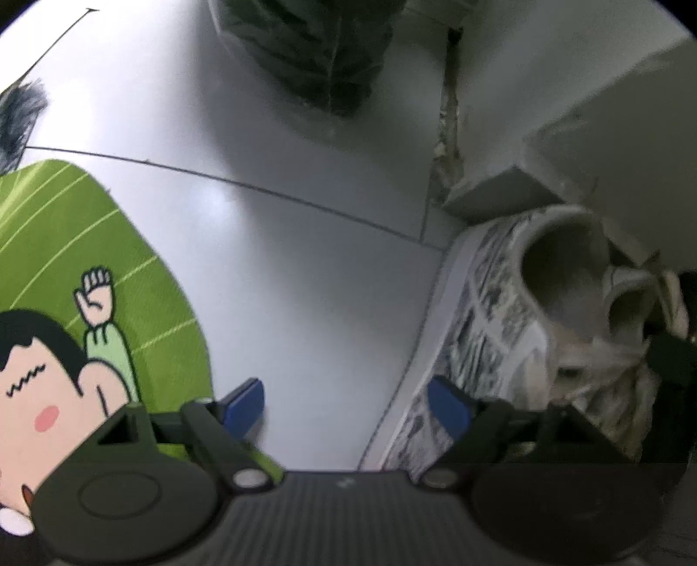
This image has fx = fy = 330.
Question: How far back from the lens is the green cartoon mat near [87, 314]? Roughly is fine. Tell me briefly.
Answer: Looks like 140mm.

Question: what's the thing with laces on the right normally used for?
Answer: it's worn on the foot for walking around.

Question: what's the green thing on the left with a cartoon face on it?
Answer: it looks like a mat with a cartoon character printed on it.

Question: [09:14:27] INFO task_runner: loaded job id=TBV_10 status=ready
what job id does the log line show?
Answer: TBV_10

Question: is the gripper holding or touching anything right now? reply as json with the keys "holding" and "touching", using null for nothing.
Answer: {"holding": null, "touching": null}

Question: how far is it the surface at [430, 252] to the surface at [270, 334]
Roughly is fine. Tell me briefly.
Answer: About 114mm.

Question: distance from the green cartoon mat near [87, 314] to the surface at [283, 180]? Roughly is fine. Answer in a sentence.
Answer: That's roughly 140mm.

